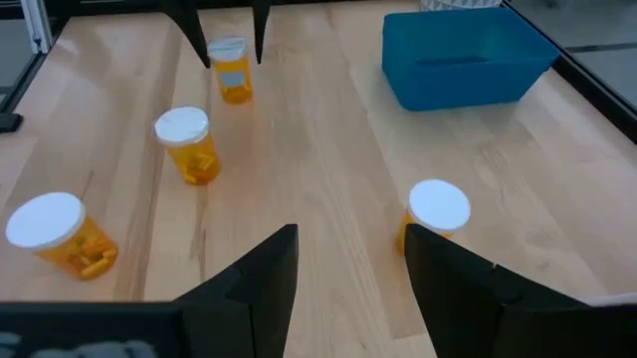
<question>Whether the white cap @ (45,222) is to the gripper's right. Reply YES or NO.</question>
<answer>NO.</answer>
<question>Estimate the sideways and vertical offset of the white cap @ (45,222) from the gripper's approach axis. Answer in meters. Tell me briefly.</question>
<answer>Go 0.200 m to the left and 0.048 m down.</answer>
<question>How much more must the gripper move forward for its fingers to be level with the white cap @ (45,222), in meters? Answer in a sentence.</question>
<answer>Depth-wise, along the approach, the white cap @ (45,222) lies in front of the fingers by 0.099 m.</answer>
